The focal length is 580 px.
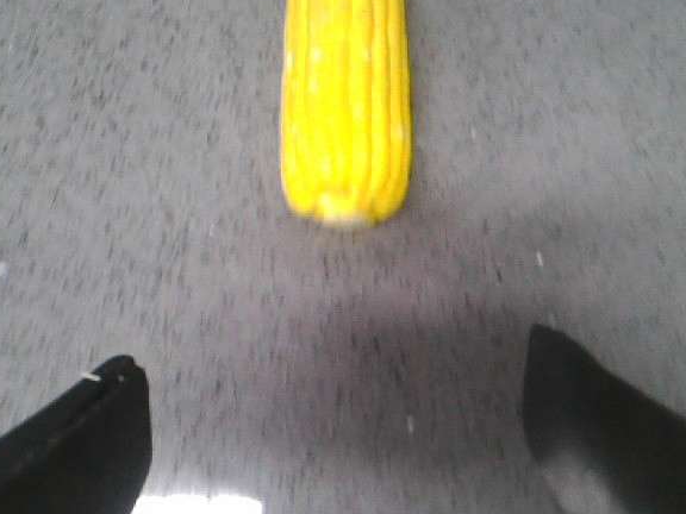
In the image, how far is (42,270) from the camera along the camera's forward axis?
233 millimetres

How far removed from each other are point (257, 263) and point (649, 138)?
0.185 m

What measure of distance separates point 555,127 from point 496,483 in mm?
154

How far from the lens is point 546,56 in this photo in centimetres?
27.4

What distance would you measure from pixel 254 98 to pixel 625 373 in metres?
0.194

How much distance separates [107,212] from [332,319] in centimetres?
10.3

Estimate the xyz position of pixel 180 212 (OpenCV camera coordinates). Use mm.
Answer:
(-68, -19, 243)

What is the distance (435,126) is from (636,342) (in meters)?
0.123

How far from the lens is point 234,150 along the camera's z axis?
0.251 metres

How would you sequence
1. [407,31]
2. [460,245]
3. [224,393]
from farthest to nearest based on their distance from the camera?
[407,31], [460,245], [224,393]

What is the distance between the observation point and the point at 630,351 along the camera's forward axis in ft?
0.811

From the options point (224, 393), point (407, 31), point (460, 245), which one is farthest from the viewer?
point (407, 31)

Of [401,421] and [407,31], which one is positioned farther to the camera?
[407,31]

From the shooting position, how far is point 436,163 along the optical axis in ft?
0.846

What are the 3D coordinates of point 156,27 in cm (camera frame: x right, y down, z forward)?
(-8.4, -10.3, 26.0)

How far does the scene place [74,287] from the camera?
0.762 ft

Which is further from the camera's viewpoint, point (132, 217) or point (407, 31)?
point (407, 31)

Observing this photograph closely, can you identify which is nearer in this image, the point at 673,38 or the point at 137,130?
the point at 137,130

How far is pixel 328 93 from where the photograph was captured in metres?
0.214

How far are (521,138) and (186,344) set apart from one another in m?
0.170

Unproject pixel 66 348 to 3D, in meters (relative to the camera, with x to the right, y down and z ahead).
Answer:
(-0.107, 0.035, 0.227)

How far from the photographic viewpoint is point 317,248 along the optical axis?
0.803 feet

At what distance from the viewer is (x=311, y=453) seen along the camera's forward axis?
227mm
